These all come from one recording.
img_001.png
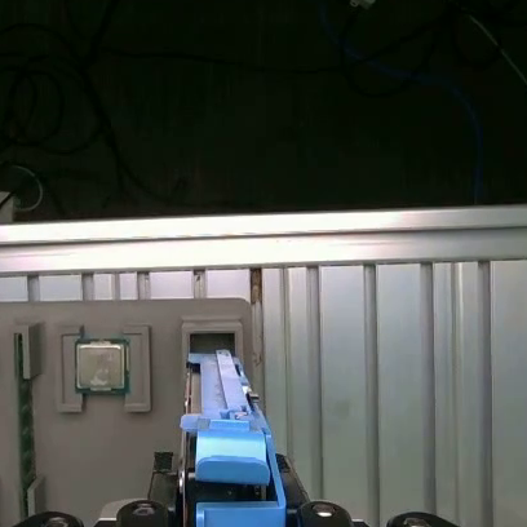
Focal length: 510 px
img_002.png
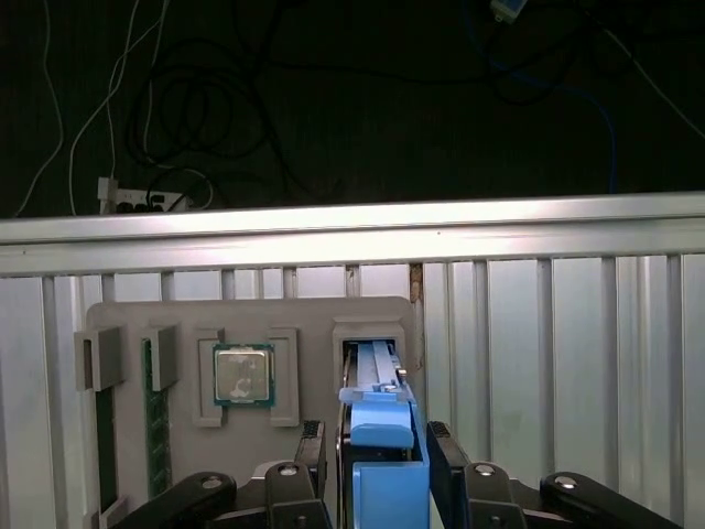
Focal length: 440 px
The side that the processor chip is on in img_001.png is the left.
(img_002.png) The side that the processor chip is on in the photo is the left.
